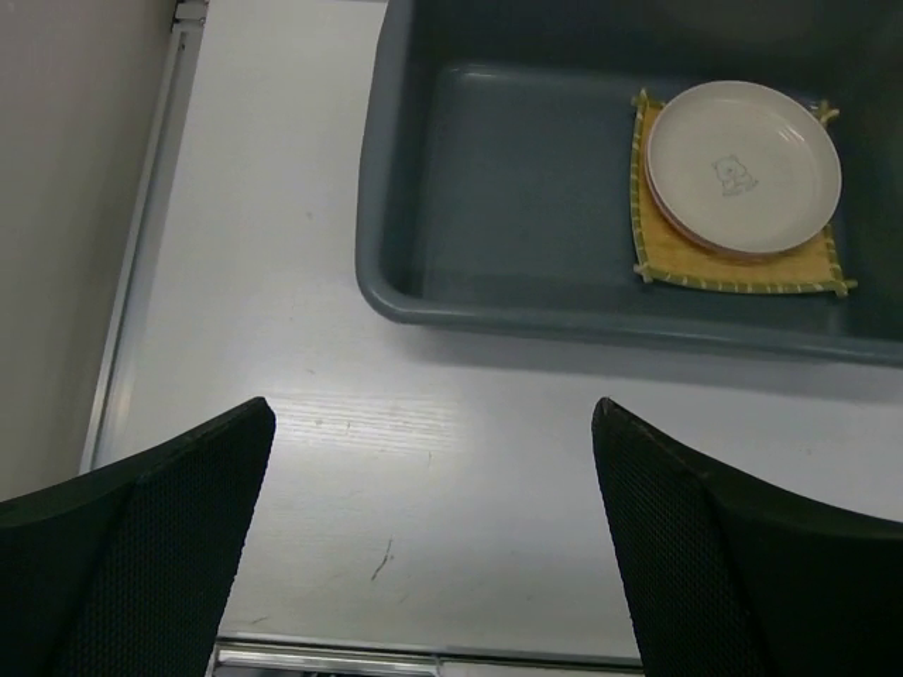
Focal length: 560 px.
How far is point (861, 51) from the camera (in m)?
0.55
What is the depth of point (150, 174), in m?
0.60
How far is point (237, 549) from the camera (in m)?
0.13
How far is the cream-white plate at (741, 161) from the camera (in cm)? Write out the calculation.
Real size ≈ 19.7 cm
Edges: (649, 136), (839, 200)
Apparent size = √((839 − 649)² + (200 − 136)²) = 200 px
Distance from the camera = focal length × real size ÷ apparent size = 560 × 19.7 ÷ 200 = 55.2 cm
